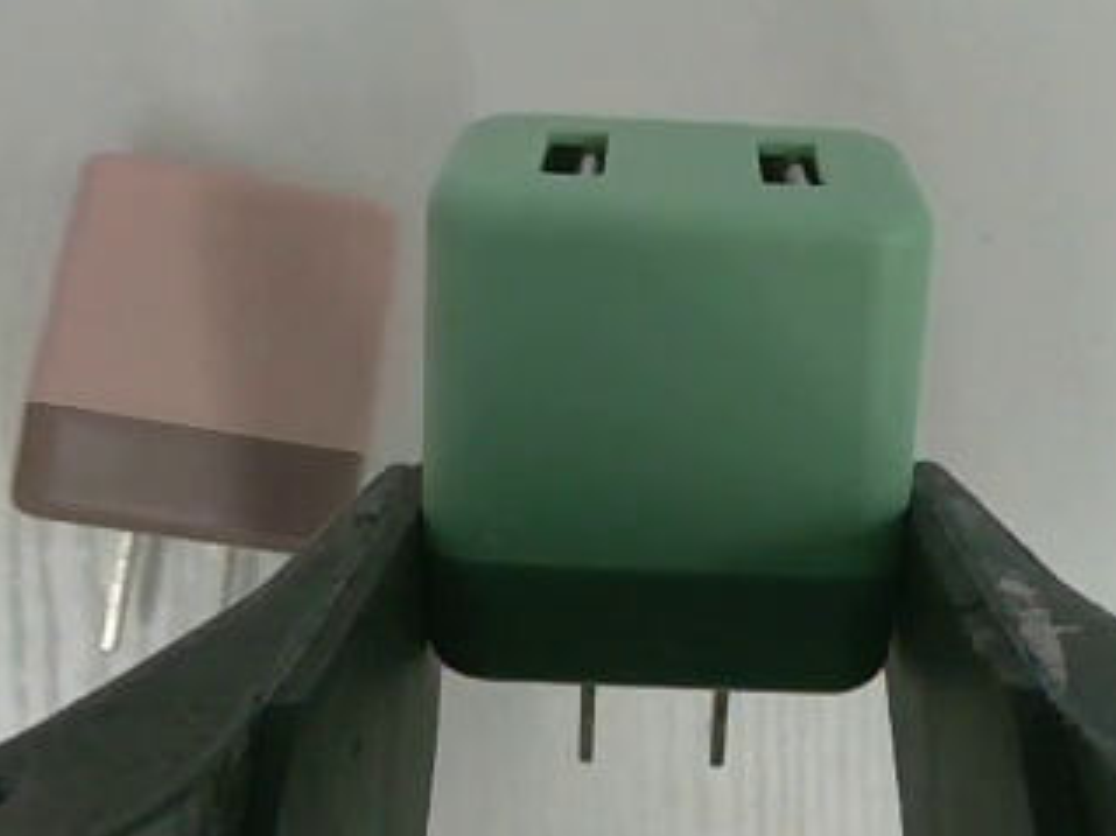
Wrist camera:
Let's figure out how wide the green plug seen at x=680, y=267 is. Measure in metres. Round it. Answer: 0.04 metres.
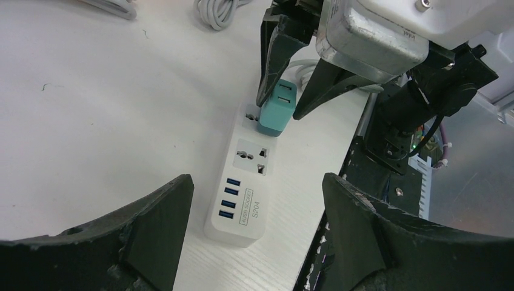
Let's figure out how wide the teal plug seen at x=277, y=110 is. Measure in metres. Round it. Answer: 0.03 metres.
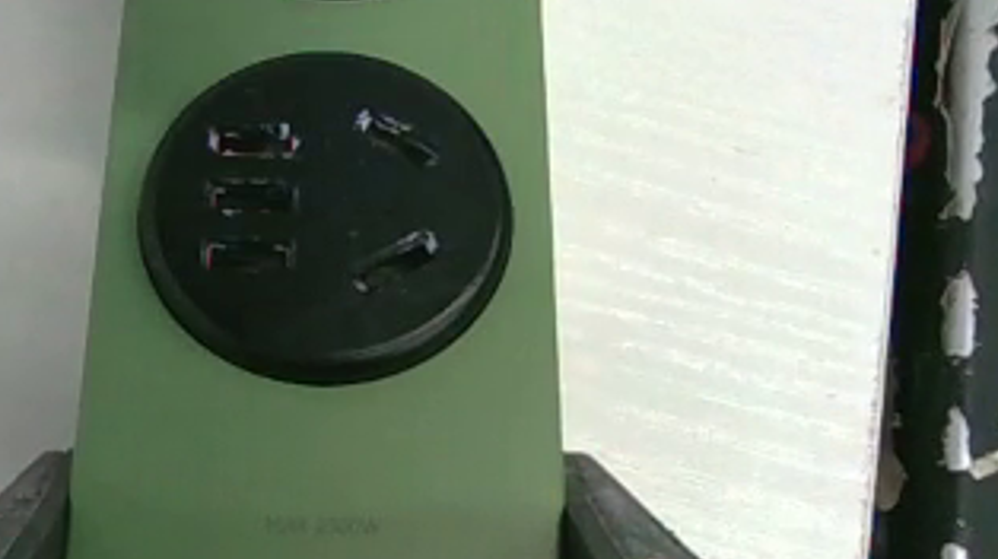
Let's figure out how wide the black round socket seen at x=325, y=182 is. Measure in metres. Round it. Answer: 0.04 metres.
